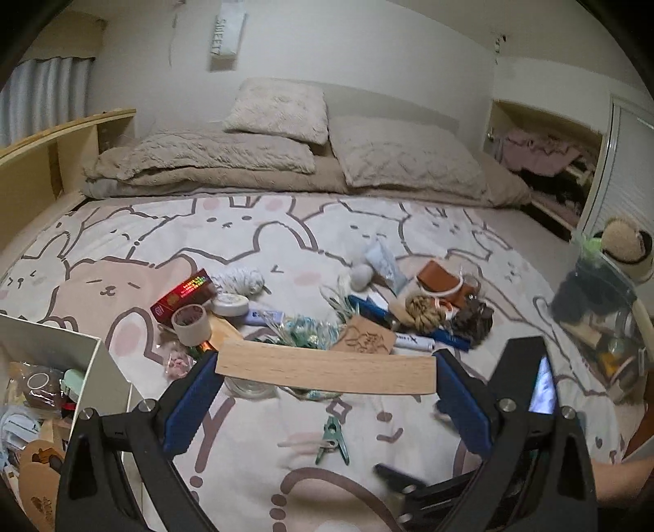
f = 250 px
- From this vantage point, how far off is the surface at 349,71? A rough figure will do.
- 0.85 metres.
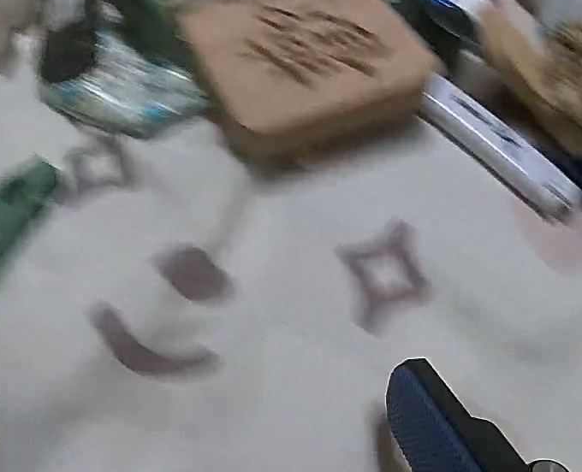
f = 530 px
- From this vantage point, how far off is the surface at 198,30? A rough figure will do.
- 0.17 metres.
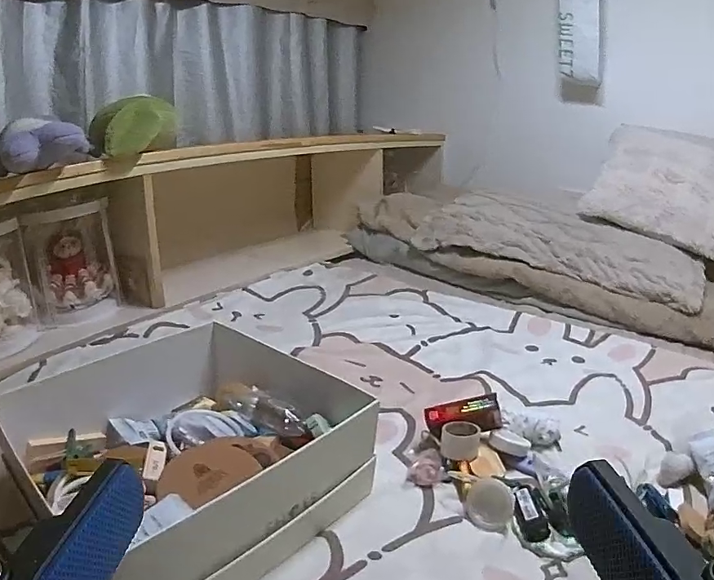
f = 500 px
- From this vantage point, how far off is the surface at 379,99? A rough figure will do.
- 1.65 metres.
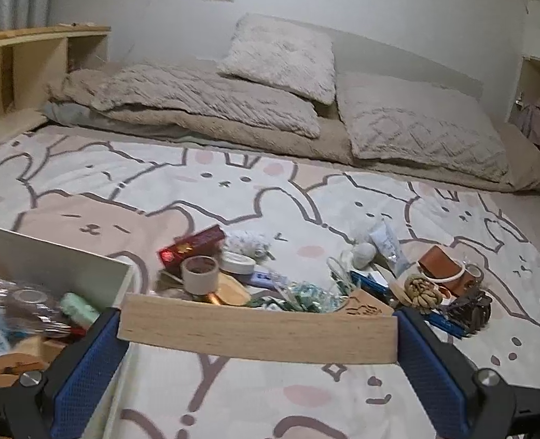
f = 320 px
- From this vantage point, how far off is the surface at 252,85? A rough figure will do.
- 0.93 metres.
